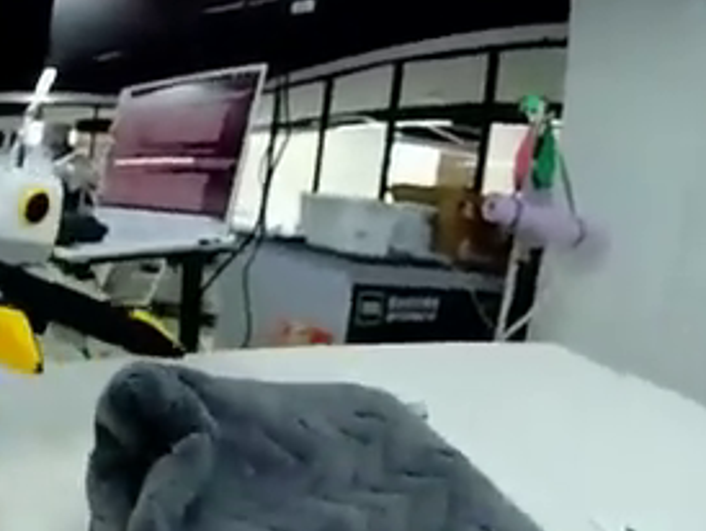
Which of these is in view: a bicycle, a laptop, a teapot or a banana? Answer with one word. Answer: Laptop
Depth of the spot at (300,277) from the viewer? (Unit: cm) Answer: 252 cm
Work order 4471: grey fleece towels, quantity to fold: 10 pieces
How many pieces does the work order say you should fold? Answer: 10 pieces
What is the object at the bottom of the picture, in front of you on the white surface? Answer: It is a soft, dark grey piece of fabric with a textured pattern.
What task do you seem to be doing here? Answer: Handling or folding cloth
